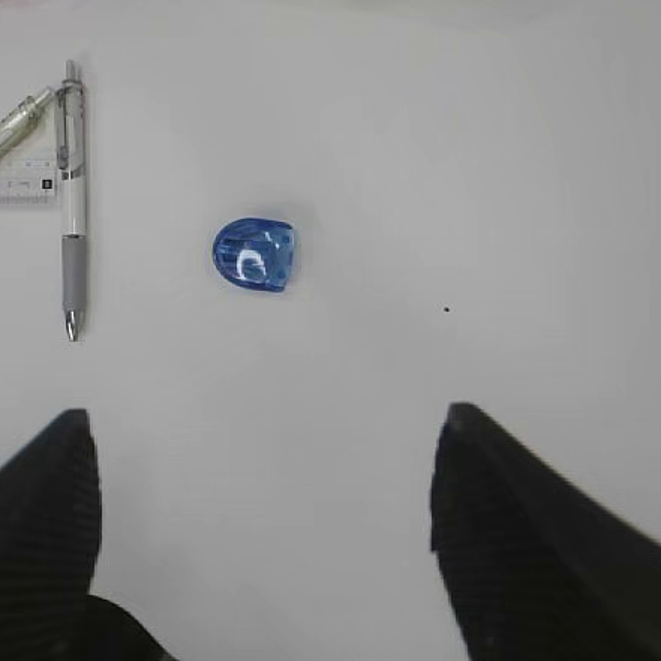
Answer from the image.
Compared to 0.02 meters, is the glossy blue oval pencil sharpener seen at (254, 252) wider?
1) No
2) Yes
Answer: 2
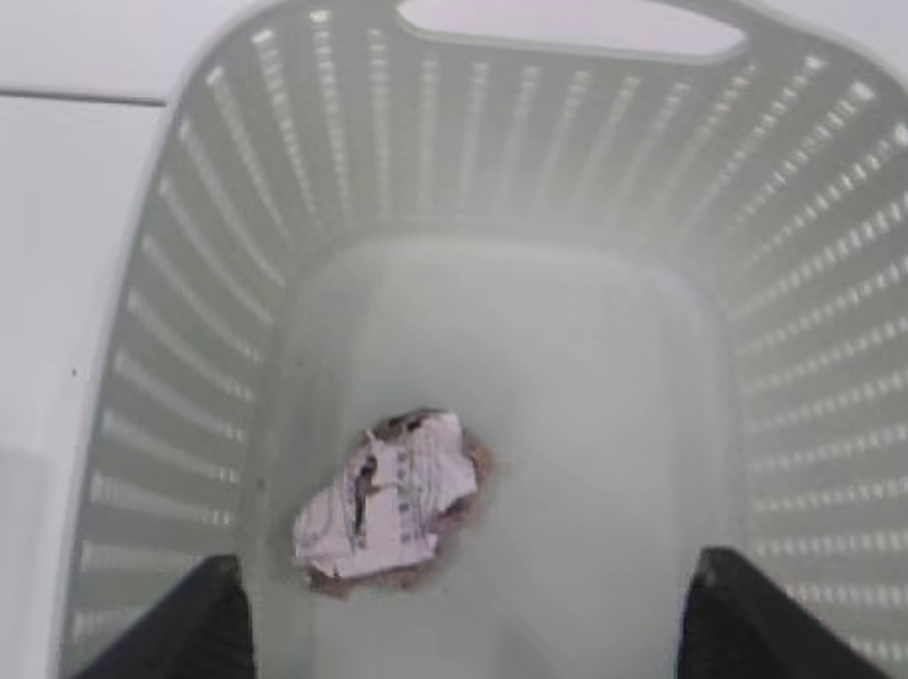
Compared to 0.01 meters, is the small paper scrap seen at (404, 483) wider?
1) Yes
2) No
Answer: 1
